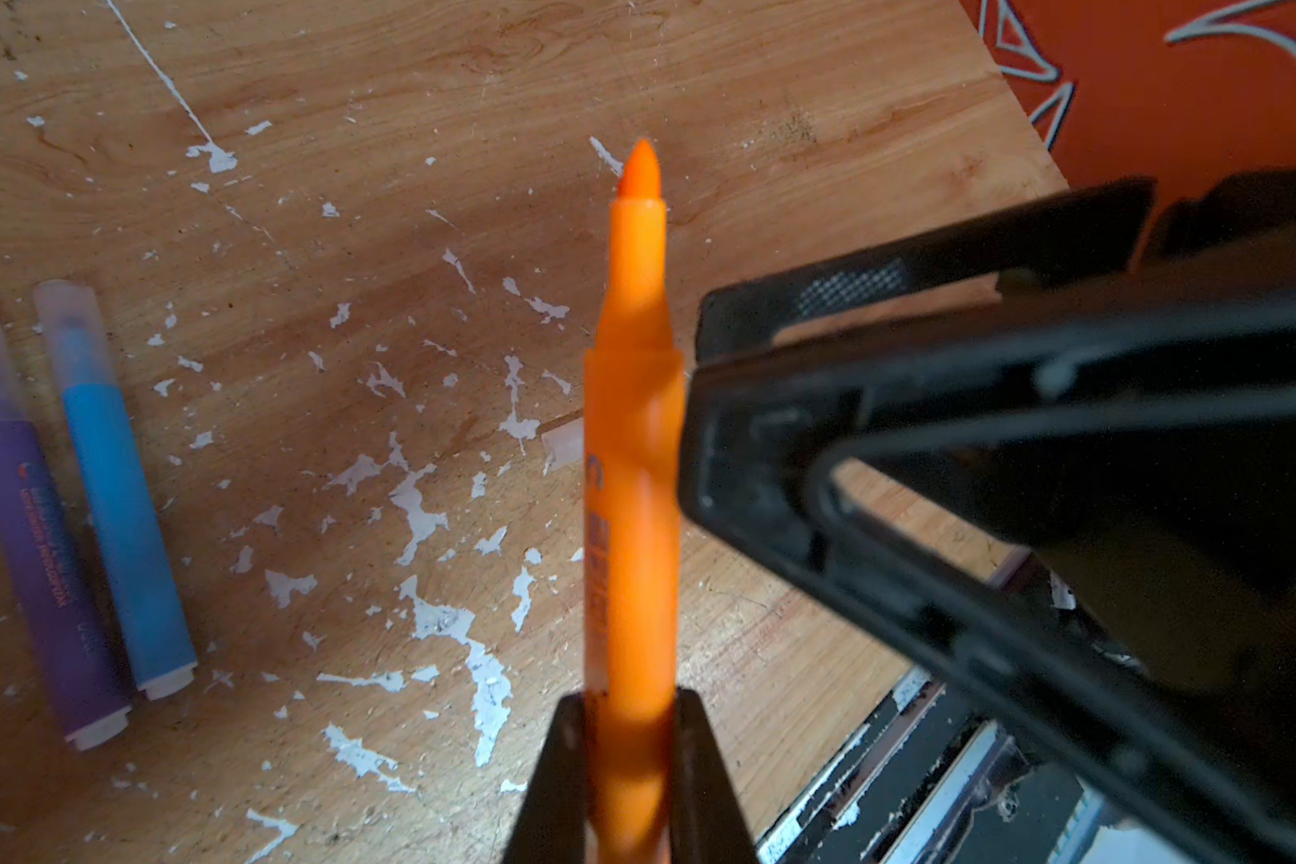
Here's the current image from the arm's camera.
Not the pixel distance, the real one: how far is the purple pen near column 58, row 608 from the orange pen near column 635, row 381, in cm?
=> In the real scene, the purple pen near column 58, row 608 and the orange pen near column 635, row 381 are separated by 20.5 cm, point to point.
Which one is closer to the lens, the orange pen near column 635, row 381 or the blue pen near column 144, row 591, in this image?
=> The orange pen near column 635, row 381 and the blue pen near column 144, row 591 differ in depth, and the closer of them is the orange pen.
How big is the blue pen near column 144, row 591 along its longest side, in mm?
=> The physical length of the blue pen near column 144, row 591 comes to roughly 135 mm.
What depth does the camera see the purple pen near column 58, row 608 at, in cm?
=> In camera coordinates, the purple pen near column 58, row 608 has a depth of 16.5 cm.
